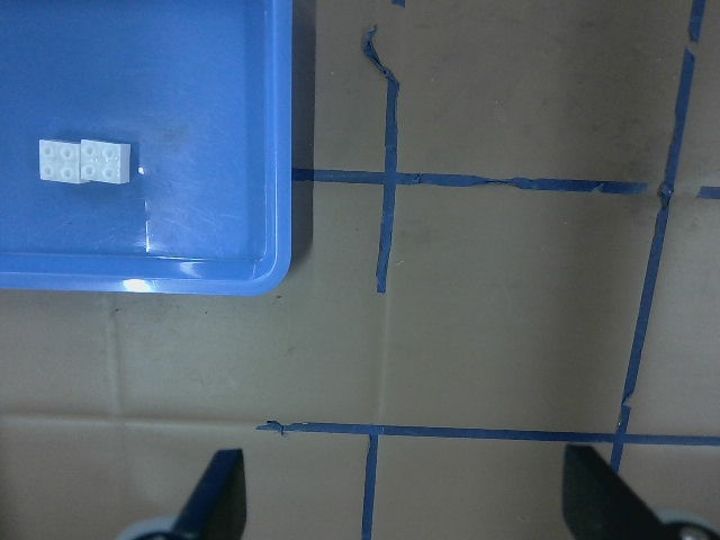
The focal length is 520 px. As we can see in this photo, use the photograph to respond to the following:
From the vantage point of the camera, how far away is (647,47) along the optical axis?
418 mm

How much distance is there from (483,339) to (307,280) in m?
0.168

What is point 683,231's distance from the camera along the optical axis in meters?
0.455

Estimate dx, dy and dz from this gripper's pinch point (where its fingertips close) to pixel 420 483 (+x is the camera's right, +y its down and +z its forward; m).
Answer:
(0.045, 0.152, 0.356)

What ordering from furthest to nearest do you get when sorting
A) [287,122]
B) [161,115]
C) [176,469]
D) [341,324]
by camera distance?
1. [176,469]
2. [341,324]
3. [161,115]
4. [287,122]

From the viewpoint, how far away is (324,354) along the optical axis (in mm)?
482

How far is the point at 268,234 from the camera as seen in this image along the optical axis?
1.460 ft

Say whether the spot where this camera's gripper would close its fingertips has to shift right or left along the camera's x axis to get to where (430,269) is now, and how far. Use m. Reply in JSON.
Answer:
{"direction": "right", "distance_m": 0.048}

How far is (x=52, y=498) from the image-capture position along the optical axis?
520 mm

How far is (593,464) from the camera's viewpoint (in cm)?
13.1

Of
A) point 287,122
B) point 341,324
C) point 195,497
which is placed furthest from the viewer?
point 341,324

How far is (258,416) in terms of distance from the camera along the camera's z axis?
0.498m

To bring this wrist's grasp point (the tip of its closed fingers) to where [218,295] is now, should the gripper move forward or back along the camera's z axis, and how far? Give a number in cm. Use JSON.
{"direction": "forward", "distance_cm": 27.5}

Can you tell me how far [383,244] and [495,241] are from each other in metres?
0.098

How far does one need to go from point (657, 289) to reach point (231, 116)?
1.314 ft

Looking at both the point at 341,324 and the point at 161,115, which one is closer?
the point at 161,115

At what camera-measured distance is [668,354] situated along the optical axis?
48.3 centimetres

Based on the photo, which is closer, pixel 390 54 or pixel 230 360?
pixel 390 54

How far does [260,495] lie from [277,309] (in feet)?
0.641

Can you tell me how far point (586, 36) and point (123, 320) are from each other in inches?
18.17

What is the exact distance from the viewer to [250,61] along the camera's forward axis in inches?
16.53

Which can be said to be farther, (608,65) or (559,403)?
(559,403)

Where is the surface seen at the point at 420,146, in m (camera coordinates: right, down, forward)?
(0.048, -0.103, 0.436)

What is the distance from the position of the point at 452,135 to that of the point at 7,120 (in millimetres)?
369

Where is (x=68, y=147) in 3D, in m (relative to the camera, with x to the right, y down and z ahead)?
(-0.235, -0.098, 0.417)

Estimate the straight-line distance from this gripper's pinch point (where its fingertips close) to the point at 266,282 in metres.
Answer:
0.291

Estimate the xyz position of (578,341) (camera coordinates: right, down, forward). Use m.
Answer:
(0.198, 0.065, 0.480)
